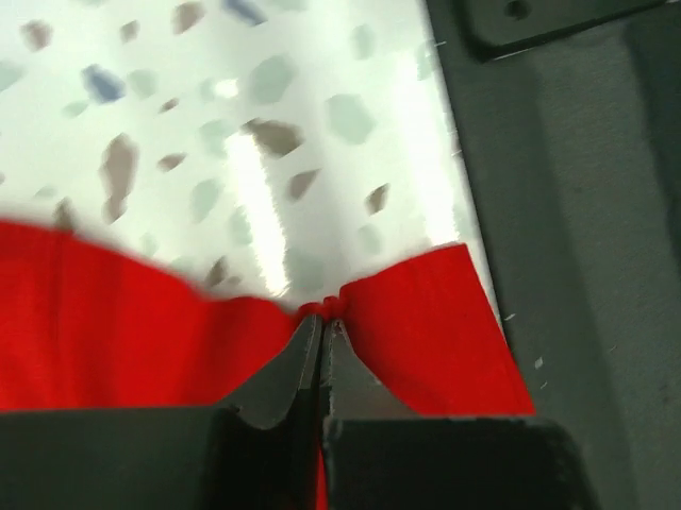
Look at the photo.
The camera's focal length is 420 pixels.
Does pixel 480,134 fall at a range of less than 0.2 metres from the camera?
Yes

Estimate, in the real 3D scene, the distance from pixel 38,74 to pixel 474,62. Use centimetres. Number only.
15.8

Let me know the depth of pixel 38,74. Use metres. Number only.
0.151

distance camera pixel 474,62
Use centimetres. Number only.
14.5

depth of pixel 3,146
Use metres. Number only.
0.153

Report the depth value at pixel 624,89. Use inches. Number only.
5.6

